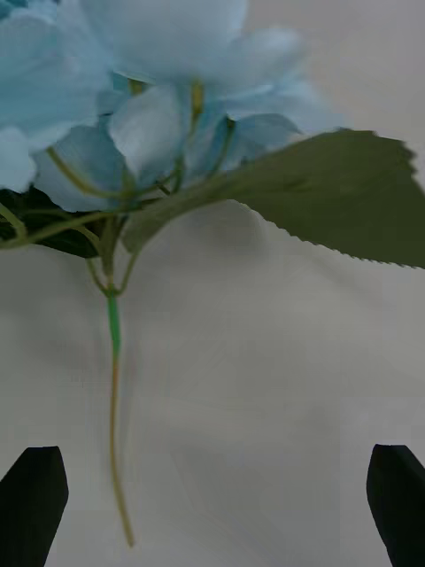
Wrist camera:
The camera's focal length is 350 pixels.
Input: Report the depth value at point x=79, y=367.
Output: about 0.176 meters
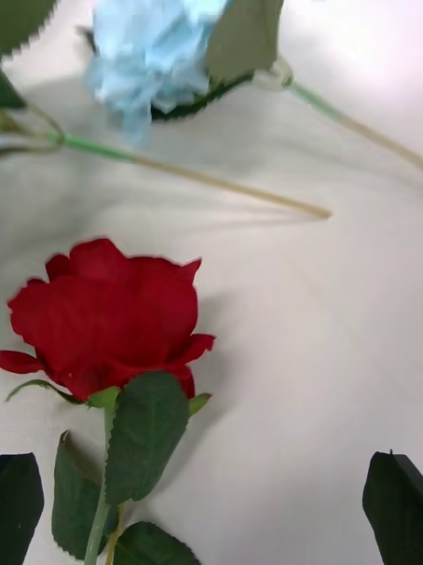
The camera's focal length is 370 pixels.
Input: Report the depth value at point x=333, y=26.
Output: about 0.298 meters
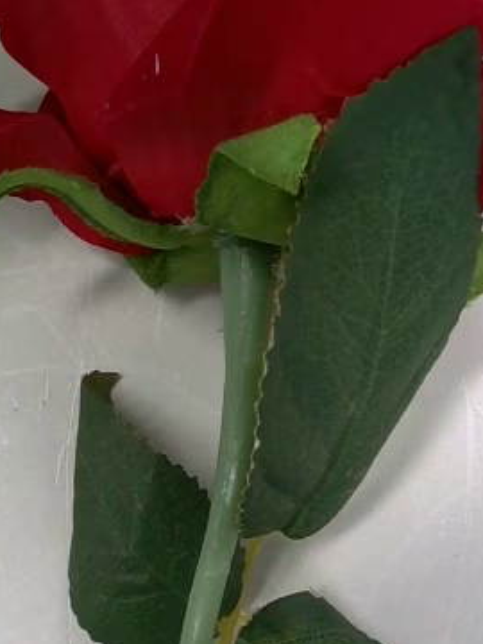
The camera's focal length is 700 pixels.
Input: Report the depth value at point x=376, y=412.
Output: about 0.100 meters
